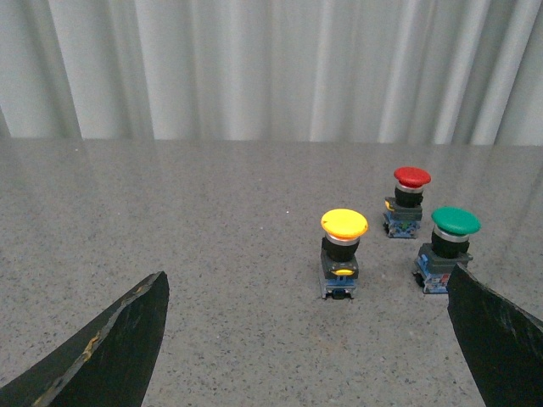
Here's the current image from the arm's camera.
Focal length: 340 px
Operator: If the gripper stays where it is, which is farther from its fingertips, the yellow cap at (344, 224) or the green button at (455, 220)?
Robot: The green button.
Operator: Would the red-capped button at (411, 177) be too far for the gripper if its fingertips can move just 21 centimetres?
Robot: Yes.
